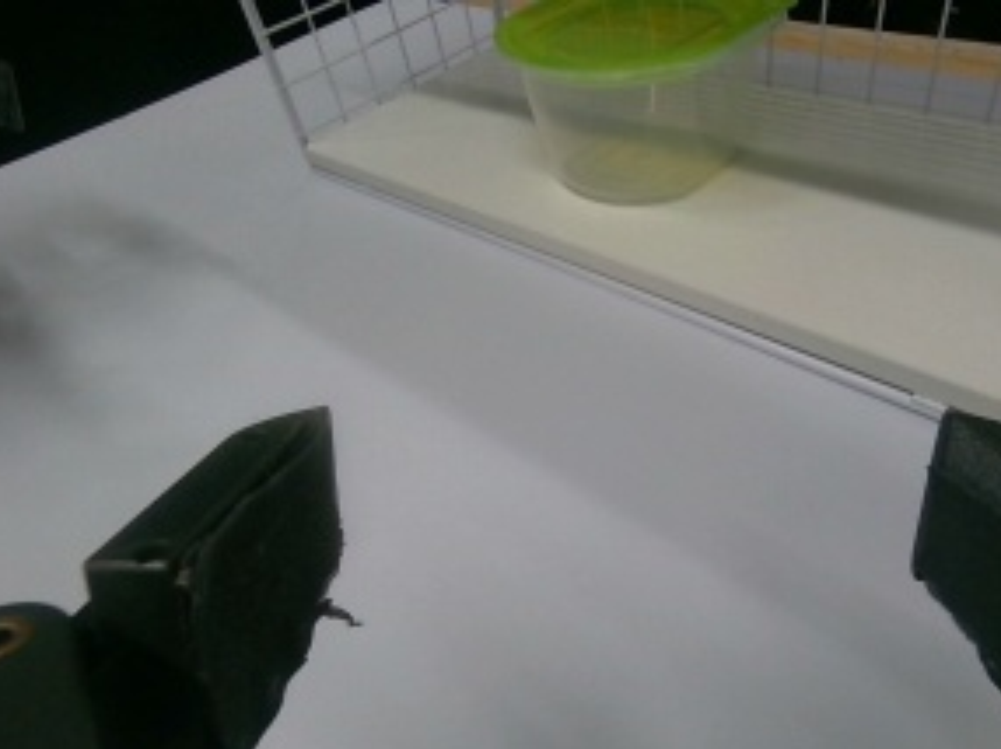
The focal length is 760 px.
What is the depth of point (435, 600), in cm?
20.6
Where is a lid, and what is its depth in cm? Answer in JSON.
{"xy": [586, 40], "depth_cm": 28.8}
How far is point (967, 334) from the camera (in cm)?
22.7
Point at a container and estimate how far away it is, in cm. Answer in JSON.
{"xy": [638, 64], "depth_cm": 25.5}
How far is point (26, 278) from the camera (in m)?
0.375
